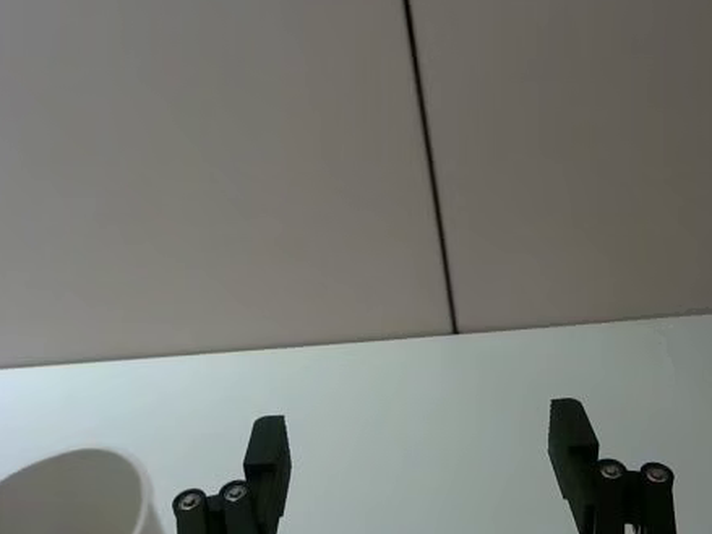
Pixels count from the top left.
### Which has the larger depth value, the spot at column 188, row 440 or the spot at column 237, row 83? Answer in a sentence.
The spot at column 188, row 440 sits farther back.

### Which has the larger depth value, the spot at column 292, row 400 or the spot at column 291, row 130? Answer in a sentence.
The spot at column 292, row 400 sits farther back.

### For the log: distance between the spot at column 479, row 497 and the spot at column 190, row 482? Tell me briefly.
Roughly 18.3 centimetres in a straight line.

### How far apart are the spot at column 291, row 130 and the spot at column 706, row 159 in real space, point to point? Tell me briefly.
Somewhere around 25.8 centimetres.

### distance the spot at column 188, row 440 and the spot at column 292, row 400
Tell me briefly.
About 7.4 centimetres apart.

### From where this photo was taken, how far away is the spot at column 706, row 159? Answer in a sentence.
The camera is 37.8 centimetres from the spot at column 706, row 159.

